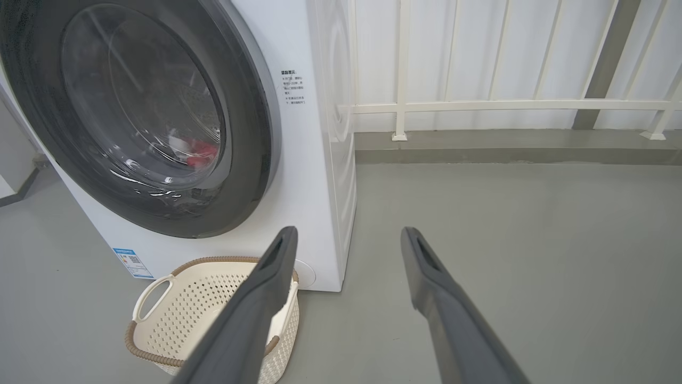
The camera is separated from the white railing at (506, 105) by 112 cm.
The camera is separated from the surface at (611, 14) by 91 cm.
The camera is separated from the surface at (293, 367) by 50 cm.
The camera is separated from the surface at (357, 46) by 112 cm.
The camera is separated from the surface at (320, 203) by 48 cm.
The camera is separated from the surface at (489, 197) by 92 cm.
